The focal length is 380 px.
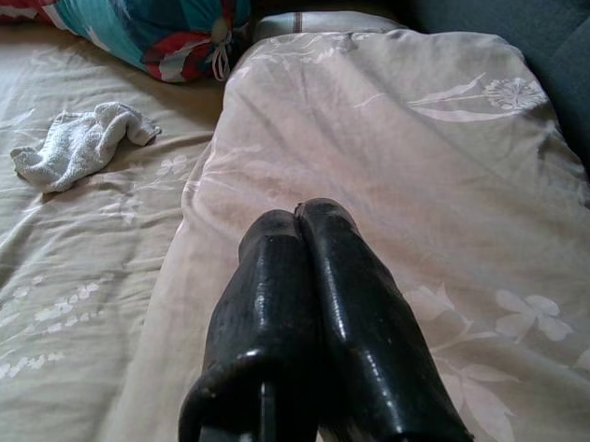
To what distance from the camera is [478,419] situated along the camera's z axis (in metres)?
0.200

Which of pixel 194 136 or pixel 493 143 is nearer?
pixel 493 143

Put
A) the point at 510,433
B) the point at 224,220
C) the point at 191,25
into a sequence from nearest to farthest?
the point at 510,433 → the point at 224,220 → the point at 191,25

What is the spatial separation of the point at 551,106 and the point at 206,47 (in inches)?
18.51

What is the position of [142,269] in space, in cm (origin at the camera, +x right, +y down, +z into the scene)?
(-17.7, 5.6, 43.5)

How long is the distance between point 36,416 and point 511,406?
0.379 m

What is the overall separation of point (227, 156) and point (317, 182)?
4.15 inches

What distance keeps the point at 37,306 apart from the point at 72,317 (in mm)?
46

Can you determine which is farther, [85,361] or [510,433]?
[85,361]

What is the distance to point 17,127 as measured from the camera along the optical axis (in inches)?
23.84

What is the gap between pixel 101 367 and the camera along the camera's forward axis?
36.2cm

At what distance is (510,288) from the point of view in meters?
0.241

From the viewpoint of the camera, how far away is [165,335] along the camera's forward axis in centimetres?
26.4

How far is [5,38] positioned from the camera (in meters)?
0.783

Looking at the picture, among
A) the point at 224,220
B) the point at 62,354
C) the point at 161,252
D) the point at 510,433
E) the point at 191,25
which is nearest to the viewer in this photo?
the point at 510,433

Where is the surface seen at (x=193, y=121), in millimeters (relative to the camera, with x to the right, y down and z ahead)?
(-160, -157, 585)

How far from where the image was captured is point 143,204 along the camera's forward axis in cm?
49.9

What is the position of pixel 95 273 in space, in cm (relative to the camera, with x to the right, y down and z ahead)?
(-23.1, 6.1, 43.4)

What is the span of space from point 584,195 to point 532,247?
0.259 ft

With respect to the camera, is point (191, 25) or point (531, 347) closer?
point (531, 347)

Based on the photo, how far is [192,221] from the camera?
0.342m

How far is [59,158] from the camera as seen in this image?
1.733 ft

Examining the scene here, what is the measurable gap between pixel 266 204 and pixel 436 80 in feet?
0.770
